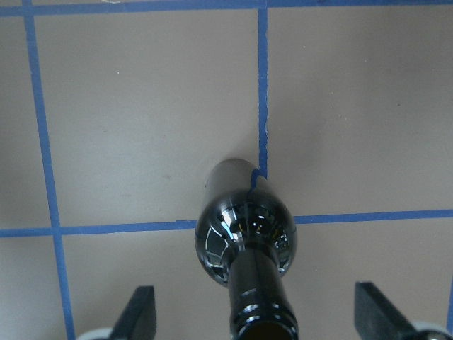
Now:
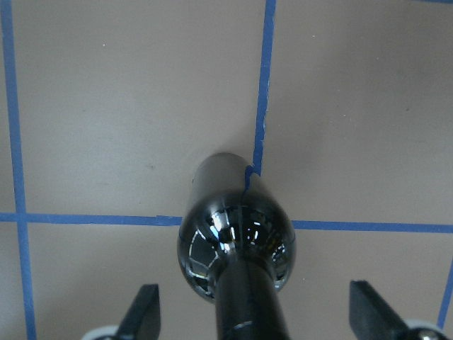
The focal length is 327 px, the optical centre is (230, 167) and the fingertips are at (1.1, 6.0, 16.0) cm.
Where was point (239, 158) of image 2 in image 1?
[246, 162]
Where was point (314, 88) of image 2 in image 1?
[309, 93]
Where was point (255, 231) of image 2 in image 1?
[259, 224]
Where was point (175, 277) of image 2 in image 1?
[196, 275]
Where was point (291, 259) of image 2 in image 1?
[292, 247]
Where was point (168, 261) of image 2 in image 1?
[189, 260]
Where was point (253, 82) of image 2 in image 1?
[253, 93]
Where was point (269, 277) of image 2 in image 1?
[272, 261]
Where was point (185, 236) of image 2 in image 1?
[200, 233]
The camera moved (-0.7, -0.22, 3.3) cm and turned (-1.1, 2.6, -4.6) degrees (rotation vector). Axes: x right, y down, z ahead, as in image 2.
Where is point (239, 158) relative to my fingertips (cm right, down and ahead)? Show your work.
Match in image 1: (246, 162)
Lens distortion: small
Corrected for the turn = (246, 162) rotated by (1.1, -2.6, 4.6) degrees = (232, 156)
Disparity in x = 232 - 239 = -7 px, too small to triangulate
Depth by eye ≈ 32.8 cm
Right of the camera = (x - centre x) · depth / focal length = (239 - 230) · 32.8 / 327 = 0.9 cm
Down from the camera = (y - centre y) · depth / focal length = (158 - 167) · 32.8 / 327 = -0.9 cm
Offset = (right, down, depth) - fingertips = (0.9, -0.9, 32.8) - (1.1, 6.0, 16.0) = (-0.2, -6.9, 16.8) cm
Between the fingers? no
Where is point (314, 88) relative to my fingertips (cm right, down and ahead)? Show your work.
Match in image 1: (309, 93)
Lens distortion: small
Corrected for the turn = (309, 93) rotated by (1.1, -2.6, 4.6) degrees = (300, 93)
Disparity in x = 300 - 314 = -14 px
Pixels from centre = 300 - 230 = 70 px
Depth = (focal length · move right - pixels from centre · move ahead) / disparity = (327 · (-0.7) - 70 · 3.3) / (-14) = (-228.9 - 231) / (-14) = -459.9 / (-14) = 32.9 cm
Right of the camera = (x - centre x) · depth / focal length = (314 - 230) · 32.9 / 327 = 8.5 cm
Down from the camera = (y - centre y) · depth / focal length = (88 - 167) · 32.9 / 327 = -7.9 cm
Offset = (right, down, depth) - fingertips = (8.5, -7.9, 32.9) - (1.1, 6.0, 16.0) = (7.4, -13.9, 16.9) cm
Between the fingers? no
